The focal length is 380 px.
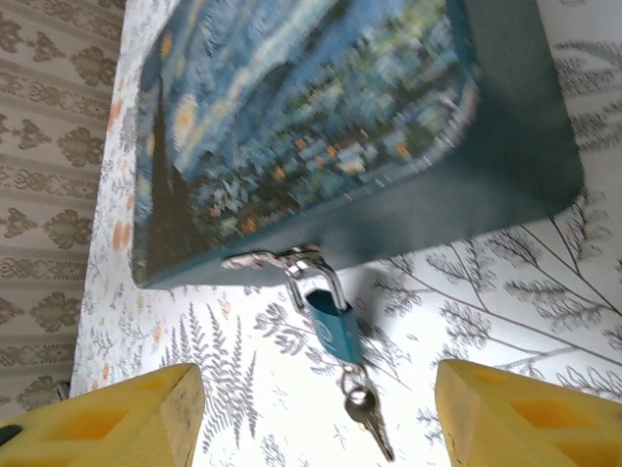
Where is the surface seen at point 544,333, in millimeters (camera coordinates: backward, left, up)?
(-115, -71, -30)

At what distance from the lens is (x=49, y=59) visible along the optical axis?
0.618 meters

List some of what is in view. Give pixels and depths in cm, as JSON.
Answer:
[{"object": "key", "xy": [363, 408], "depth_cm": 15.9}, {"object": "desk", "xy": [508, 292], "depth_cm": 12.4}, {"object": "padlock", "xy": [333, 327], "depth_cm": 14.9}, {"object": "box", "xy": [322, 106], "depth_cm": 8.8}]

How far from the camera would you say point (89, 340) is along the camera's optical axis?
525mm

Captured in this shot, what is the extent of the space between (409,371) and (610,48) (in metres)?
0.124

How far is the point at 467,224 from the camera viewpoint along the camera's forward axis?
11.3 cm

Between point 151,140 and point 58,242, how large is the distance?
0.579m

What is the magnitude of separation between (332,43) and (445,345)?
10.8 centimetres

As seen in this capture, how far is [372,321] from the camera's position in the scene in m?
0.165

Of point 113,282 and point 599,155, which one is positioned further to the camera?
point 113,282

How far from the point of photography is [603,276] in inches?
4.15

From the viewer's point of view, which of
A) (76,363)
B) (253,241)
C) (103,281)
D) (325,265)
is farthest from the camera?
(76,363)

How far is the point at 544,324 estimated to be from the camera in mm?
115

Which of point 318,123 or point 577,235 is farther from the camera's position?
point 577,235

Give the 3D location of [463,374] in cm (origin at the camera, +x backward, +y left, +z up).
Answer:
(-8.0, -3.2, -3.0)

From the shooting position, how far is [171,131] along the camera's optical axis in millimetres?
164

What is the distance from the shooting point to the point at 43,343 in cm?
63.6
